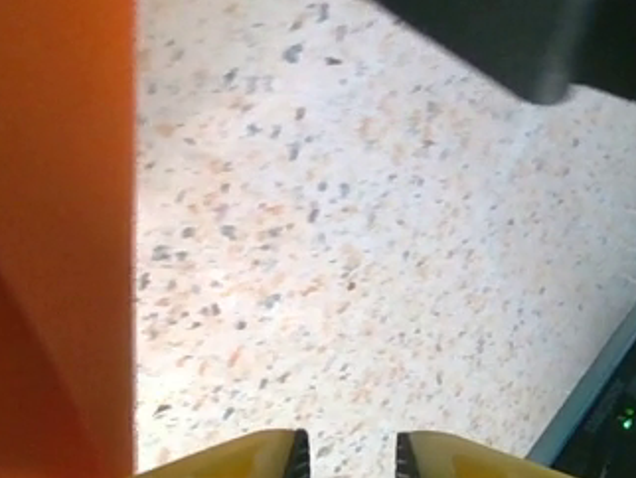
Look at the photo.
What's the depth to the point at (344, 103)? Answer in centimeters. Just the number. 14.8
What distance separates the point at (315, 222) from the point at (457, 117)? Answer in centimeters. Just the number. 5.4
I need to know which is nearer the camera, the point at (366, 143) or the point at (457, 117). point at (366, 143)
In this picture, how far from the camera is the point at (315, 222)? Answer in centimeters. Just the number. 15.4
